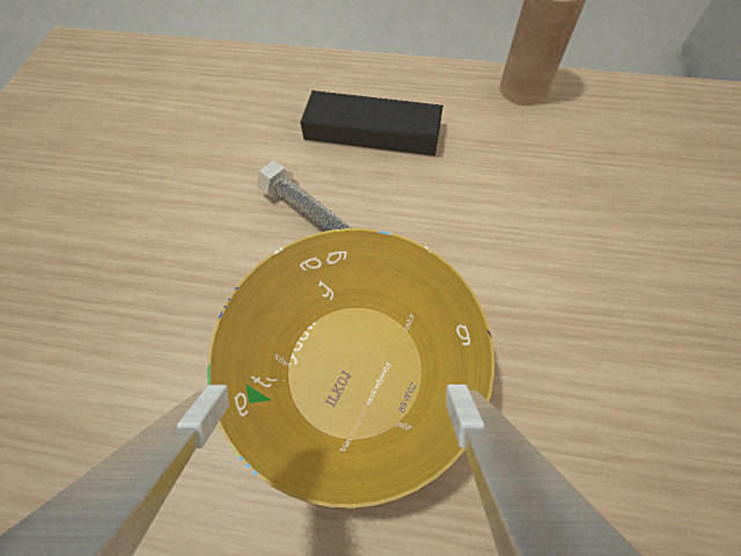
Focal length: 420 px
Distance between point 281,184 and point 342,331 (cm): 10 cm
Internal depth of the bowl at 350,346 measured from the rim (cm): 3 cm
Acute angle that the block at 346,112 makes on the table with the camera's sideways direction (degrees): 11°
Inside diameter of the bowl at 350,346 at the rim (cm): 12 cm
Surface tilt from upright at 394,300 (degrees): 39°
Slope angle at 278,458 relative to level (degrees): 54°
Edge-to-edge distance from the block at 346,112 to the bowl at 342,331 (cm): 9 cm
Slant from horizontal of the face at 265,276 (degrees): 57°
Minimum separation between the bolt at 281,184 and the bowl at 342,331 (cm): 2 cm
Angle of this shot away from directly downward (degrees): 28°
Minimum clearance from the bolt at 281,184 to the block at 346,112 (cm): 3 cm
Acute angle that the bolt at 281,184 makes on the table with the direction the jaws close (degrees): 43°
